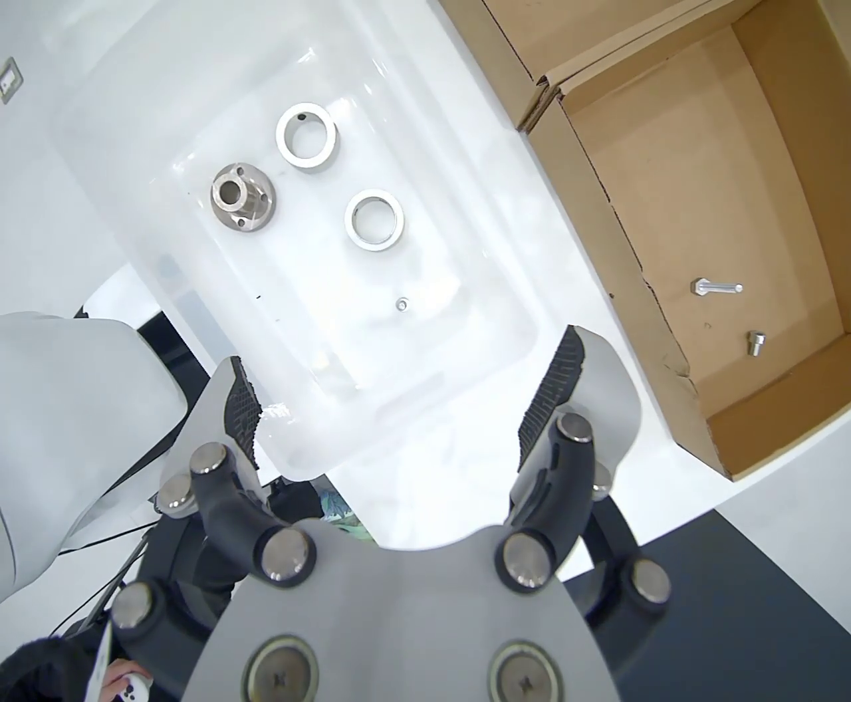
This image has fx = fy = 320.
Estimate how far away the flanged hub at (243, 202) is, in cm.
25.9
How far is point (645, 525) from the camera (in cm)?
31.4
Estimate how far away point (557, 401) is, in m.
0.091
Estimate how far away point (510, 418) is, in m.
0.303
